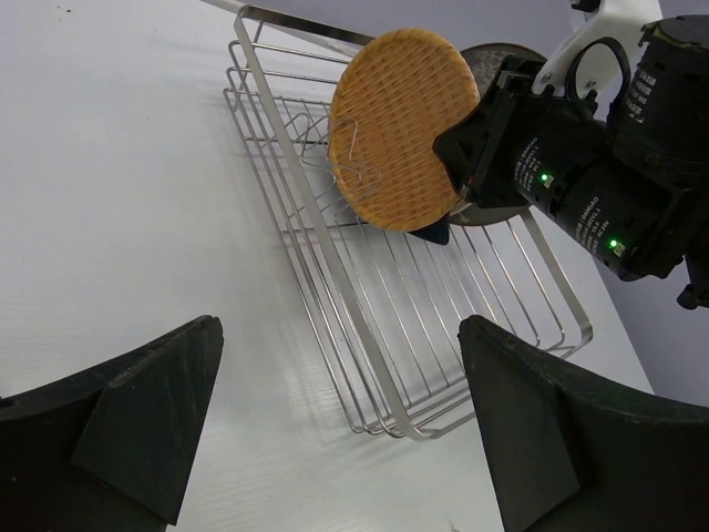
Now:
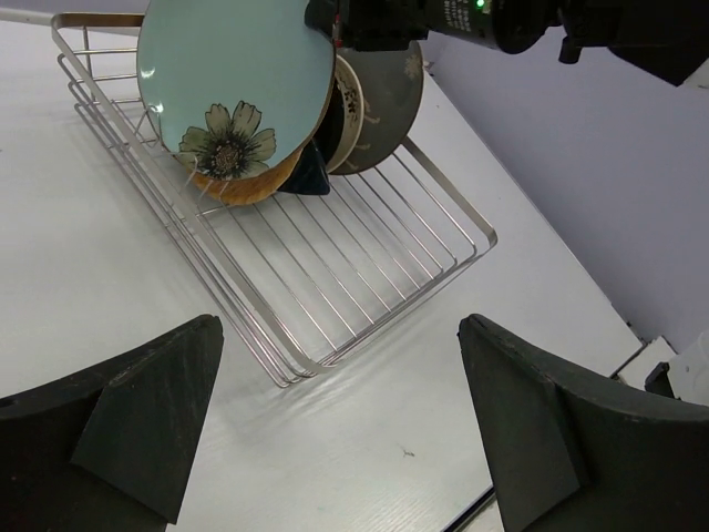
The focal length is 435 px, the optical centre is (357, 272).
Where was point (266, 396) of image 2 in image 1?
[332, 433]
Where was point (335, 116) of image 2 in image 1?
hidden
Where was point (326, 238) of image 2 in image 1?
[418, 284]
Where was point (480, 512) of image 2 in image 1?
out of view
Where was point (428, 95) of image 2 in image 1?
hidden
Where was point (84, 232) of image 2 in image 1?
[205, 217]
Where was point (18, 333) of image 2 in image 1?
[127, 304]
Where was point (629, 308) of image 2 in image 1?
hidden
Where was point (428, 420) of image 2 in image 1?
[476, 503]
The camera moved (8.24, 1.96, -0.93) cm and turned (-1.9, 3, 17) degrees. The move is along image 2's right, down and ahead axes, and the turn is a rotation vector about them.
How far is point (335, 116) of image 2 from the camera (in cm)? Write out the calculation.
Same point in image 1: hidden, so can't triangulate
Depth ≈ 48.4 cm
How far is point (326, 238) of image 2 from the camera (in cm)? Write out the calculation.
Same point in image 1: (418, 284)
Lens distortion: small
Corrected for the turn = (418, 284) rotated by (1.9, -3, -17) degrees = (394, 255)
Disparity in x = 394 − 326 = 68 px
Pixels from centre = 394 − 357 = 37 px
Depth = (focal length × move right − pixels from centre × move ahead) ÷ disparity = (435 × 8.24 − 37 × (-0.93)) ÷ 68 = (3584.4 − (-34.41)) ÷ 68 = 3618.81 ÷ 68 = 53.2 cm
